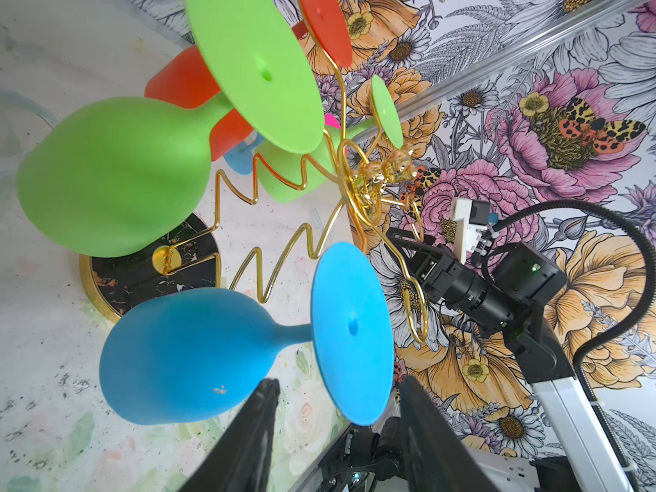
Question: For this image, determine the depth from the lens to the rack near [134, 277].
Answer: 320 mm.

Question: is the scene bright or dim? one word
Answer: Bright

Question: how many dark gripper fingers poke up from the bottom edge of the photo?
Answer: There are two gripper fingers at the bottom edge.

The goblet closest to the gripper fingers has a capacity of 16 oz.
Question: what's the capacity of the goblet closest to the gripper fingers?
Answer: It has a capacity of 16 oz.

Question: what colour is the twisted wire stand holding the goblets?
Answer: shiny gold

